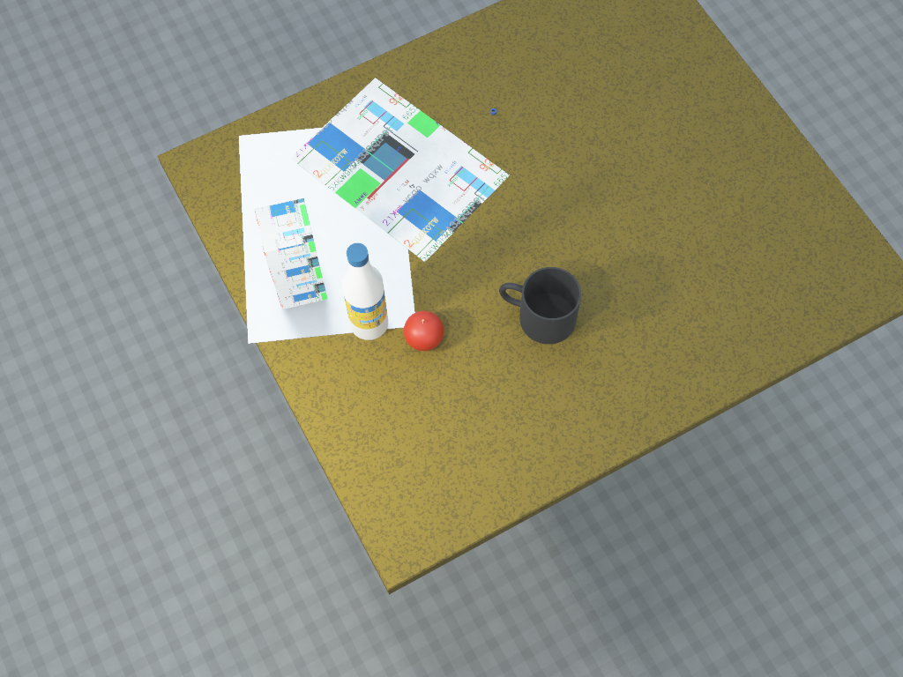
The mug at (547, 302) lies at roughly one hundred ninety-two centimetres from the camera.
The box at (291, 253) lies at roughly one hundred seventy-seven centimetres from the camera.
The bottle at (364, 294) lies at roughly one hundred seventy-seven centimetres from the camera.
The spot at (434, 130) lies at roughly two hundred five centimetres from the camera.
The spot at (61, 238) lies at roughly two hundred eighty centimetres from the camera.
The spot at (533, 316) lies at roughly one hundred eighty-three centimetres from the camera.
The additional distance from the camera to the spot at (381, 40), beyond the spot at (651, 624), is fifty-eight centimetres.
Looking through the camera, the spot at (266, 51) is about three hundred centimetres away.
